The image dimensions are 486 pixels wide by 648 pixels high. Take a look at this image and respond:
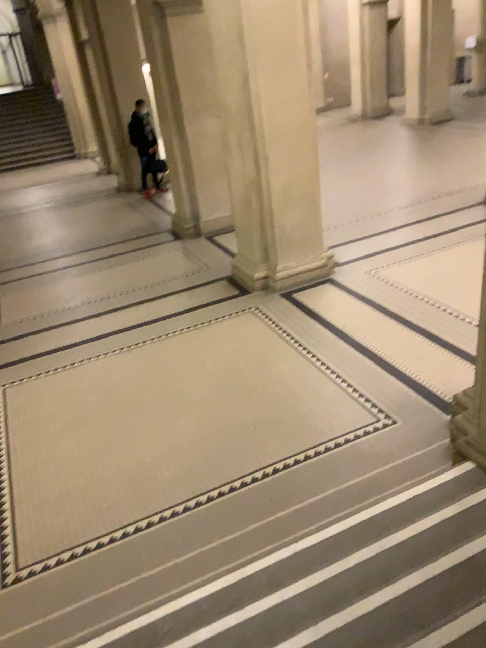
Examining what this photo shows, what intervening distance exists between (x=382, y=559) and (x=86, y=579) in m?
1.63

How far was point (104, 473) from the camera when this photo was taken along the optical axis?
148 inches

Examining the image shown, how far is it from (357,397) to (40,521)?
2.40 metres

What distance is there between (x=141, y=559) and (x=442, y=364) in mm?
2779

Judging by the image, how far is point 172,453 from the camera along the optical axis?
12.7 feet

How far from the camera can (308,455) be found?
12.1 ft

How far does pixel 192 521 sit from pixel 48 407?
1.95 meters

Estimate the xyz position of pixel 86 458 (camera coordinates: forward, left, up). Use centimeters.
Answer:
(392, 114, -103)

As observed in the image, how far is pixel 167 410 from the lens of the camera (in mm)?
4375

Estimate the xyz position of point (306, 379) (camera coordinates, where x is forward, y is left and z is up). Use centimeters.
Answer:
(450, -54, -53)

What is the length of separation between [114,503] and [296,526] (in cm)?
121

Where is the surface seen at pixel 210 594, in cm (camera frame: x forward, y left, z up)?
(264, 16, -137)

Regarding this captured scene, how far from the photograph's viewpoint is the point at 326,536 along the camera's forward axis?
2795mm

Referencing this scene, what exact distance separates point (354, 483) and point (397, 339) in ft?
5.80

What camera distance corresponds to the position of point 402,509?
2891mm

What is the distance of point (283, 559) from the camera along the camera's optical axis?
2756 mm

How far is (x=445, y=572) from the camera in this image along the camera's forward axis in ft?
7.29

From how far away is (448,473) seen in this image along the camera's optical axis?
3.24 metres
